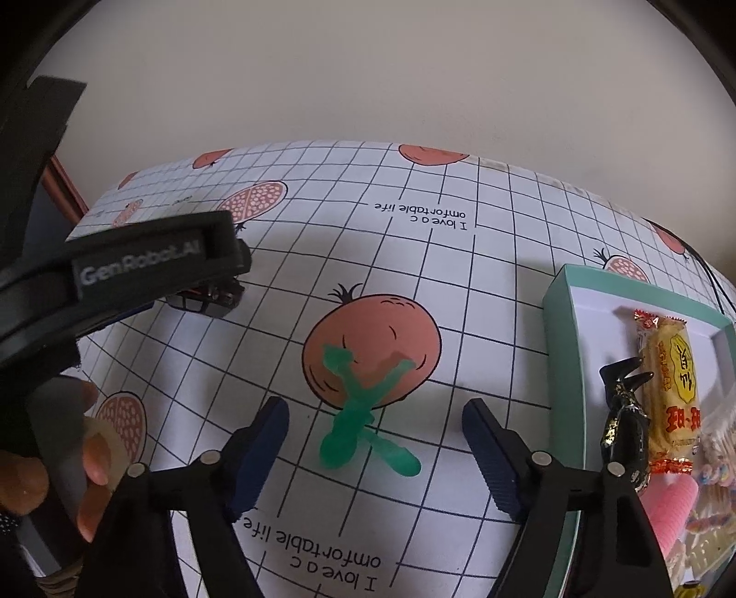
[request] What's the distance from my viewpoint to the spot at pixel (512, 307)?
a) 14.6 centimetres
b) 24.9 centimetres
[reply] a) 14.6 centimetres
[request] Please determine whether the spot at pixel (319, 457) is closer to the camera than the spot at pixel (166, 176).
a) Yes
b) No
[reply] a) Yes
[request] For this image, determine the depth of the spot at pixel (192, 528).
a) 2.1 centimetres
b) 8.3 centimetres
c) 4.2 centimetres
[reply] c) 4.2 centimetres
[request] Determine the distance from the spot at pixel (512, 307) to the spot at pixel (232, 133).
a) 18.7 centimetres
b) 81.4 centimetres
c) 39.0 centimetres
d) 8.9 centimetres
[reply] c) 39.0 centimetres
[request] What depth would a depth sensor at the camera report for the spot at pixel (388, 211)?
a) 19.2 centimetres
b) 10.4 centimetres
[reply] a) 19.2 centimetres
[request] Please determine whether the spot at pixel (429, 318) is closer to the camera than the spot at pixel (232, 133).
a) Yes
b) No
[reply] a) Yes
